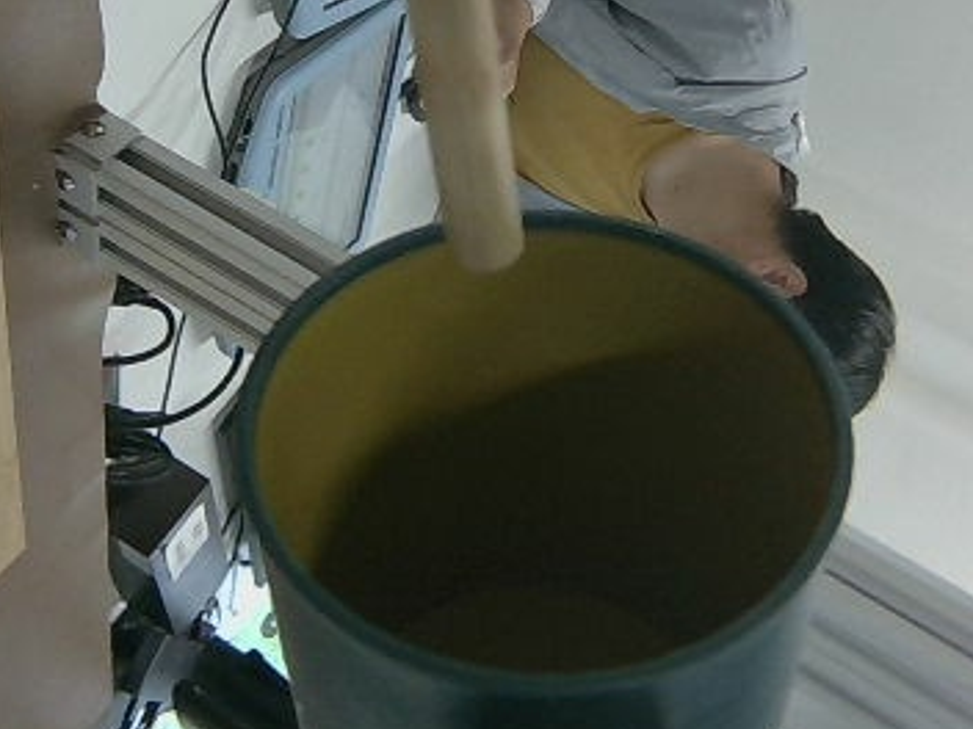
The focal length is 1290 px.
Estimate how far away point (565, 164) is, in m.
1.532
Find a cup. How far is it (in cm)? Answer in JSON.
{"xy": [548, 537], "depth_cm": 21.5}
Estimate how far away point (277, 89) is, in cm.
91.5
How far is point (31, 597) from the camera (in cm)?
76.1
